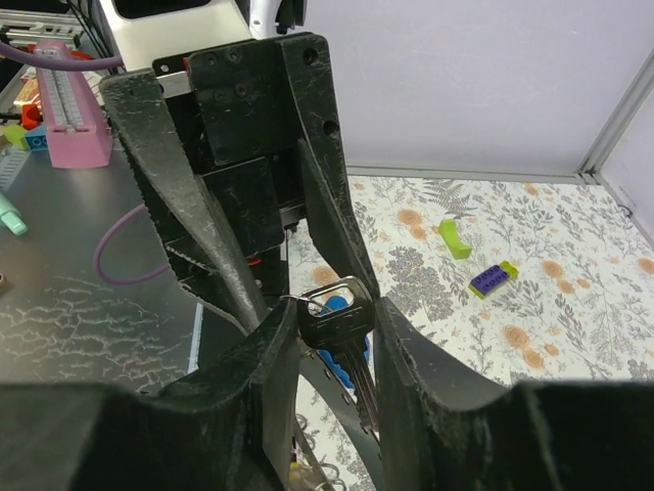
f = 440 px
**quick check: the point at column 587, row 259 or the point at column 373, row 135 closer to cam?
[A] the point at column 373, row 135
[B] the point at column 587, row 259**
B

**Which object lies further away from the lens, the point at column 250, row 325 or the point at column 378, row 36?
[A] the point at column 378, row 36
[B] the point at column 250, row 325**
A

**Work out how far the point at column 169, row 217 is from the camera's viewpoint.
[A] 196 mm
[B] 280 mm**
A

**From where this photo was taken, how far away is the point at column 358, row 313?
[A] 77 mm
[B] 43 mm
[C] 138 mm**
C

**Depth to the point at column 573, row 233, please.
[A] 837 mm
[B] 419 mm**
A

